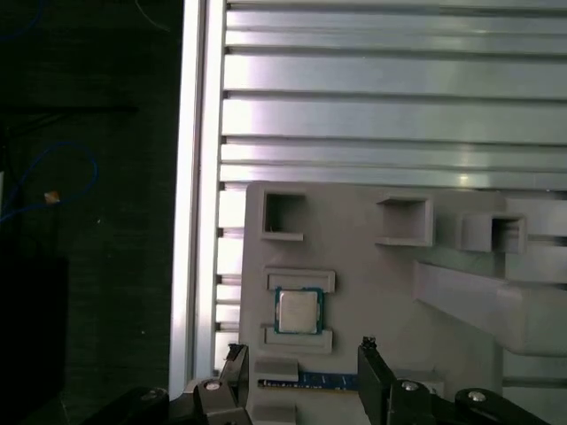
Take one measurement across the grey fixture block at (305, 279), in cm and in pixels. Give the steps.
Real span ≈ 5.7 cm
Edges: (264, 278), (335, 281)
Apparent span = √((335 − 264)² + (281 − 278)²) = 71 px
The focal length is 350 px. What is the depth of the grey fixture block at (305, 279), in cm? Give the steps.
Depth = focal length × real span ÷ apparent span = 350 × 5.7 ÷ 71 = 28.1 cm
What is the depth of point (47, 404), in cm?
113.2
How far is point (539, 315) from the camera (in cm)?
15.0
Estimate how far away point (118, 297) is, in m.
1.141
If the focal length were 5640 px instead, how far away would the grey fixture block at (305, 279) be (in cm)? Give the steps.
Depth = focal length × real span ÷ apparent span = 5640 × 5.7 ÷ 71 = 452.8 cm
